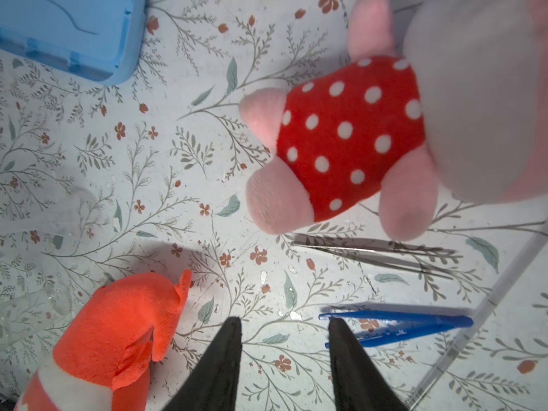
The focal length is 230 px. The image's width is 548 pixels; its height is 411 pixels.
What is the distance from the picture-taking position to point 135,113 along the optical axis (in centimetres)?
24.6

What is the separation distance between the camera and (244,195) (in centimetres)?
21.2

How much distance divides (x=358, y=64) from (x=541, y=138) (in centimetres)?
8.2

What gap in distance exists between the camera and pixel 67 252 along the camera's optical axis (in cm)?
30.8

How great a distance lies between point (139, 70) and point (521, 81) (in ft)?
0.953

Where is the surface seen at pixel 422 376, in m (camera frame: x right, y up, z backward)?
(0.115, -0.123, -0.174)

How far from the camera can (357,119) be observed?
0.111 metres

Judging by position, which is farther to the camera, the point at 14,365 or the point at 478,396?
the point at 14,365

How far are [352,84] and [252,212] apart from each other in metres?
0.081

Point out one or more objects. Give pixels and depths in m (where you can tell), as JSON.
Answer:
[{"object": "dark blue tweezers", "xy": [431, 322], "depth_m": 0.164}, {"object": "thin clear rod", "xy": [492, 302]}, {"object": "pink doll", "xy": [339, 149], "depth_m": 0.116}]

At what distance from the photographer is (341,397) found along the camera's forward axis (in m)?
0.079

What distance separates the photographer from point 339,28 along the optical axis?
0.169 metres

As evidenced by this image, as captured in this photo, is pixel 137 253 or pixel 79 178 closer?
pixel 137 253

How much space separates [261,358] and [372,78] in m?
0.233

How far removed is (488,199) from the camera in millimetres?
98

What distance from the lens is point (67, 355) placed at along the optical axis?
8.13 inches

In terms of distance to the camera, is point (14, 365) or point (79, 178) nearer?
point (79, 178)

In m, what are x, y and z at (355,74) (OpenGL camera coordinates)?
(0.043, 0.064, -0.117)
